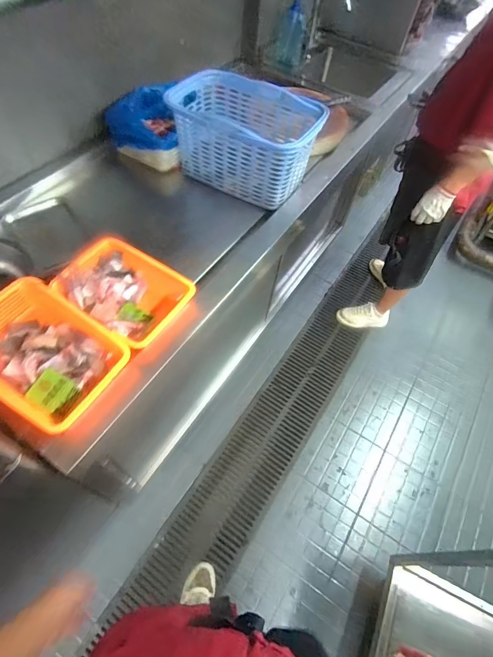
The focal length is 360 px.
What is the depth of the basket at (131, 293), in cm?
91.9
